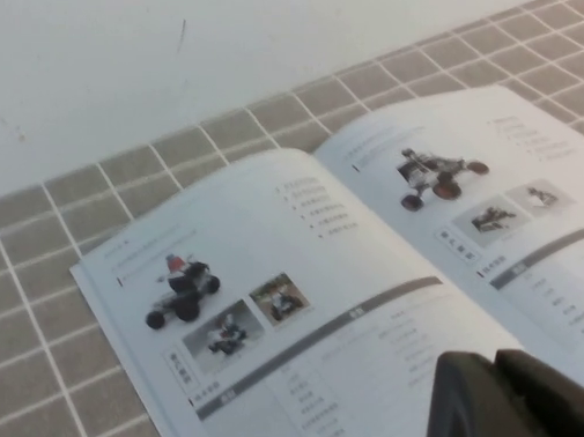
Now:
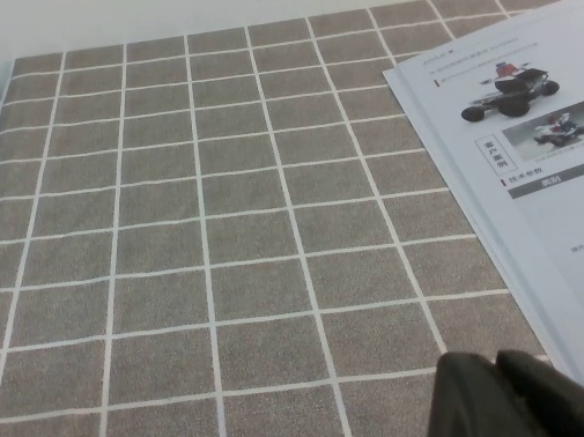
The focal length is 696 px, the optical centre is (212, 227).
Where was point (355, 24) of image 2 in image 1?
[34, 207]
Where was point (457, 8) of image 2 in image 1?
[125, 173]
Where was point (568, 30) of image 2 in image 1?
[219, 213]
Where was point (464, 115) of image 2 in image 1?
[148, 321]
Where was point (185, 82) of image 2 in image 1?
out of view
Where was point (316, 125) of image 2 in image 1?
[15, 356]
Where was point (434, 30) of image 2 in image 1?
[110, 204]
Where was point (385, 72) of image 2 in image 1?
[72, 269]
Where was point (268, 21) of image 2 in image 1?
out of view
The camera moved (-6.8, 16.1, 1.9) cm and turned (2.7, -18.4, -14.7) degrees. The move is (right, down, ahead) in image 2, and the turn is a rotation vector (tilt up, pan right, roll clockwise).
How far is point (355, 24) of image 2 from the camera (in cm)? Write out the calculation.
Same point in image 1: (34, 207)
Lens distortion: small
With the camera's turn undone = (34, 207) rotated by (-2.7, 18.4, 14.7) degrees = (265, 225)
Shift in y = 225 - 24 = 201 px
Pixels from centre = 225 - 227 = -2 px
Depth = (focal length * move down - pixels from centre * move ahead) / shift = (696 * 16.1 - (-2) * 1.9) / 201 = (11205.6 - (-3.8)) / 201 = 11209.4 / 201 = 55.8 cm
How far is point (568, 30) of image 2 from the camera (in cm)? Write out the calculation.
Same point in image 1: (219, 213)
Lens distortion: small
With the camera's turn undone = (219, 213) rotated by (-2.7, 18.4, 14.7) degrees = (448, 278)
Shift in y = 278 - 30 = 248 px
Pixels from centre = 278 - 227 = 51 px
Depth = (focal length * move down - pixels from centre * move ahead) / shift = (696 * 16.1 - 51 * 1.9) / 248 = (11205.6 - 96.9) / 248 = 11108.7 / 248 = 44.8 cm
